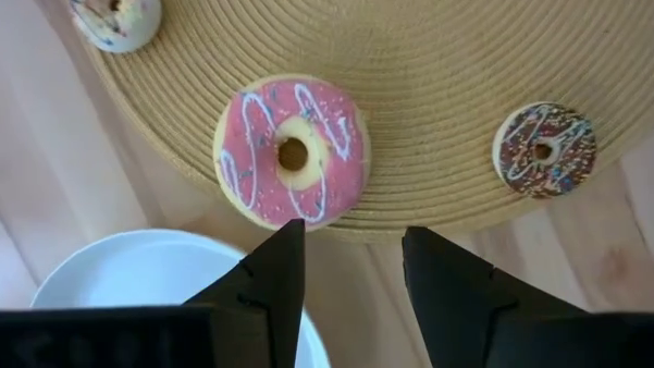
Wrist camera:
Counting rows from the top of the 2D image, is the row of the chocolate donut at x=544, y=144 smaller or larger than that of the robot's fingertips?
Smaller

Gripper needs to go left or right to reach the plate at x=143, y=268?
Left

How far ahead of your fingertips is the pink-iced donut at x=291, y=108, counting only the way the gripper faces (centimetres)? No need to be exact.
~8 centimetres

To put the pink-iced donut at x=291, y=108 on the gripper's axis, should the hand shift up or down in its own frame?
Up

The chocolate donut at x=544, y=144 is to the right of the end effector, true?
Yep

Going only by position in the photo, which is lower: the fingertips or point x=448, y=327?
Point x=448, y=327

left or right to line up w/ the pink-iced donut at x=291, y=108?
Left

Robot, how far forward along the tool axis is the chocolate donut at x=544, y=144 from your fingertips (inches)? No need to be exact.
~3 inches

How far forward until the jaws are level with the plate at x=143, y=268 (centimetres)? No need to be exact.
~9 centimetres

